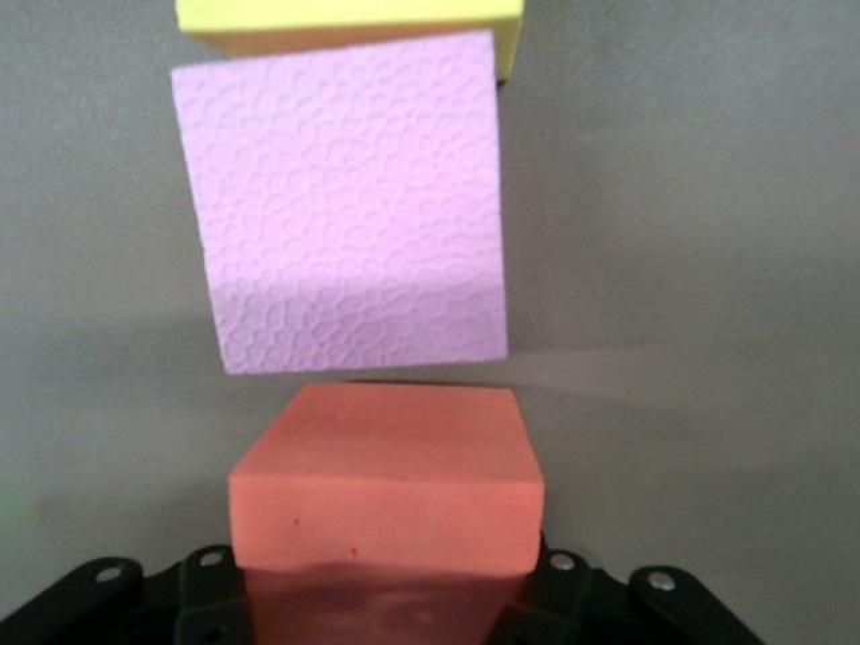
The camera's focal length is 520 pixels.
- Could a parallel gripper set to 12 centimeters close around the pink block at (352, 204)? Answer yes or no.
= yes
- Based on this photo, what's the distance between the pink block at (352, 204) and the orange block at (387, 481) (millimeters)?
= 55
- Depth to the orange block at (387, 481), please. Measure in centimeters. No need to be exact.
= 10
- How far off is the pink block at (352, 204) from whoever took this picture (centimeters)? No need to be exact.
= 10
